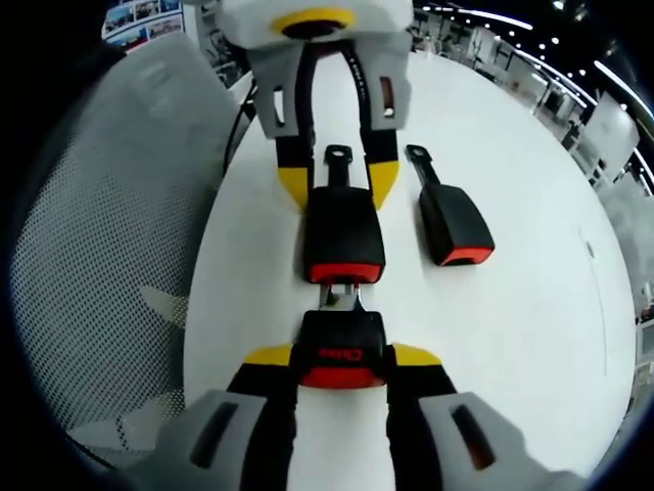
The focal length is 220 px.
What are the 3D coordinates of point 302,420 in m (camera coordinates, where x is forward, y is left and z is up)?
(0.106, 0.020, -0.111)

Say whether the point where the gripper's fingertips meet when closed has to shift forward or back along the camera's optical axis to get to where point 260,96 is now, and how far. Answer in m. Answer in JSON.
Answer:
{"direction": "back", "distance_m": 0.022}

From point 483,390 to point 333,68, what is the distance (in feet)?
2.149

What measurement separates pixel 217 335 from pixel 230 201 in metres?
0.120

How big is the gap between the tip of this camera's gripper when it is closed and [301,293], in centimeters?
4.6

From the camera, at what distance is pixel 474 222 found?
147 millimetres

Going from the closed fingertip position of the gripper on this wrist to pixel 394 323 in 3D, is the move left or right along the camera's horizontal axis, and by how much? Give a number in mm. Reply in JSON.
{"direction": "right", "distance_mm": 39}

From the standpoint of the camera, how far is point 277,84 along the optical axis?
3.86 inches

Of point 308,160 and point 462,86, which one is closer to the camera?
point 308,160

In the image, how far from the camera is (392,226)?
17.7cm

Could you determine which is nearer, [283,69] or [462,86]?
[283,69]

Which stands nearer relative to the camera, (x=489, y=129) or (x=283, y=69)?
(x=283, y=69)

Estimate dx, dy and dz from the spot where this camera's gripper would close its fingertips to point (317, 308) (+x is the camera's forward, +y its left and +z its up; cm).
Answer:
(1.7, 1.5, 2.1)

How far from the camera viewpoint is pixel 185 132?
0.160m

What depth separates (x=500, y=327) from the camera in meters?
0.136

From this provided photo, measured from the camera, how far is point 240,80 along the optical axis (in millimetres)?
452

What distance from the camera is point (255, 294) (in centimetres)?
14.5

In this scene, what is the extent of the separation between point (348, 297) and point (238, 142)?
9.45 inches

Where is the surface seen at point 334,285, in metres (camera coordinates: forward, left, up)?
(0.140, -0.001, -0.024)

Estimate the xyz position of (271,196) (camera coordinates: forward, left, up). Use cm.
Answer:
(18.7, 5.6, 4.7)

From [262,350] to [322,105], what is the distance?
32.8 centimetres

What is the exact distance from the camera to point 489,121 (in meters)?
0.342

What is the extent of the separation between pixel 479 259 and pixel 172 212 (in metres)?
0.272

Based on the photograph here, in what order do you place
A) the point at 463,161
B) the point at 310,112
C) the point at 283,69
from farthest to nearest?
the point at 463,161
the point at 310,112
the point at 283,69

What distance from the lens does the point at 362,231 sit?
13.9 centimetres

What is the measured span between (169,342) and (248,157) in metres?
0.205

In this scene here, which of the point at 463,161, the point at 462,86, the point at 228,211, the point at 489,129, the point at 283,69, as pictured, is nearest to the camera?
the point at 283,69
